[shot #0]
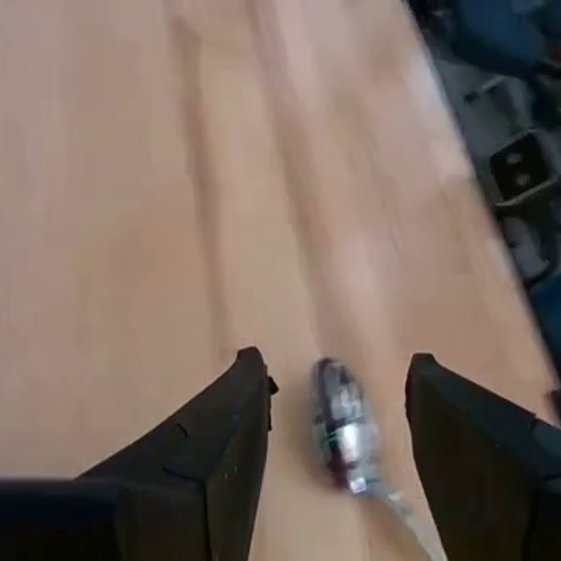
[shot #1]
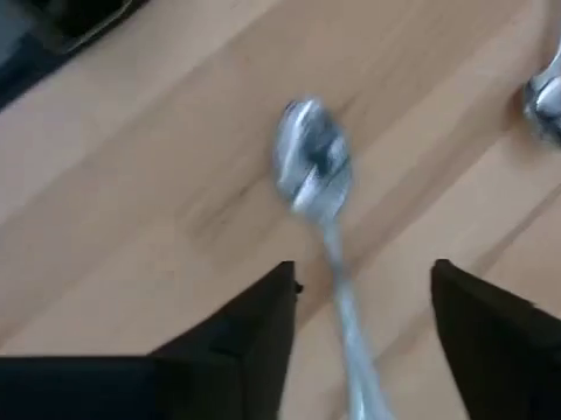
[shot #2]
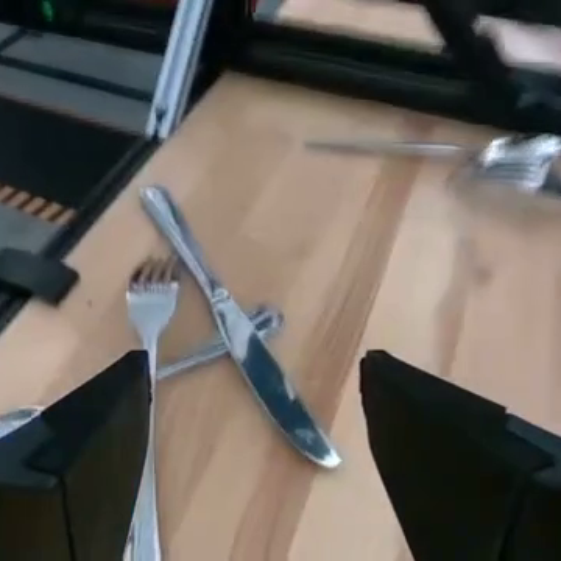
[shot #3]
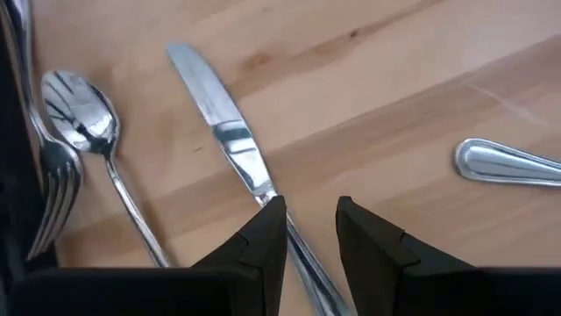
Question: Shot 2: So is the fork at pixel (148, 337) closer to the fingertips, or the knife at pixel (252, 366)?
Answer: The knife.

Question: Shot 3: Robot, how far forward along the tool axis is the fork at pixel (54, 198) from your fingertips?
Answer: 5.1cm.

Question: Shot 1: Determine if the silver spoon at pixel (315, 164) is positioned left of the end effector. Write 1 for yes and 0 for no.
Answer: 1

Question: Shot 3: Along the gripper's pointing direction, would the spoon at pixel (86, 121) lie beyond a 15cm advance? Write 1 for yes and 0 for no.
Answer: 0

